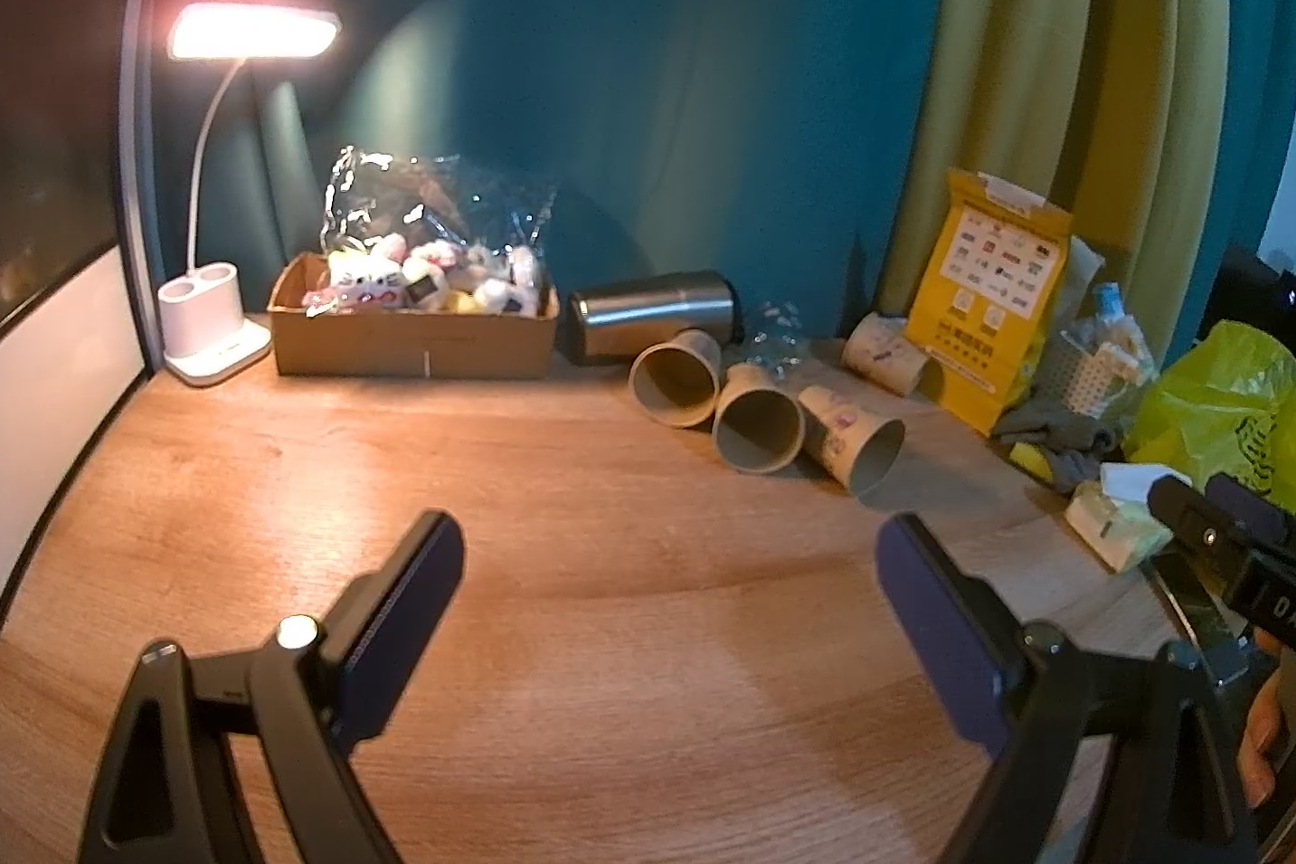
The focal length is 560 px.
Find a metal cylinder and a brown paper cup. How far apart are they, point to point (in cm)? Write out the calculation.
Metal cylinder: pixel (615, 322), depth ≈ 50.4 cm
Brown paper cup: pixel (756, 420), depth ≈ 45.0 cm
Difference across the image ≈ 14.6 cm
Depth difference = 50.4 − 45.0 = 5.4 cm
Total distance = √(difference across the image² + depth difference²) = √(14.6² + 5.4²) = 15.6 cm
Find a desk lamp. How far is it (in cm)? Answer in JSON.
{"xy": [208, 335], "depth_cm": 37.9}
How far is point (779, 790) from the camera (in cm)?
20.8
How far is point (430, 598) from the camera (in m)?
0.095
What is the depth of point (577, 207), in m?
0.551
